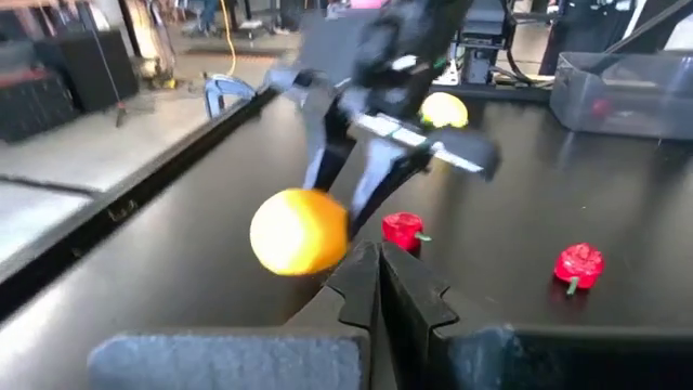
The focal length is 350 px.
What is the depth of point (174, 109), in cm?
293.1
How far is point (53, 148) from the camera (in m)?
2.347
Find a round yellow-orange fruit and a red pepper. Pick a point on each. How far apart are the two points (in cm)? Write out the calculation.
Round yellow-orange fruit: at (299, 237), depth ≈ 21.8 cm
Red pepper: at (578, 269), depth ≈ 25.4 cm
Difference in the image plane ≈ 20.0 cm
Depth difference = 25.4 − 21.8 = 3.6 cm
Total distance = √(difference in the image plane² + depth difference²) = √(20.0² + 3.6²) = 20.3 cm
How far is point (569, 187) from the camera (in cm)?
37.6
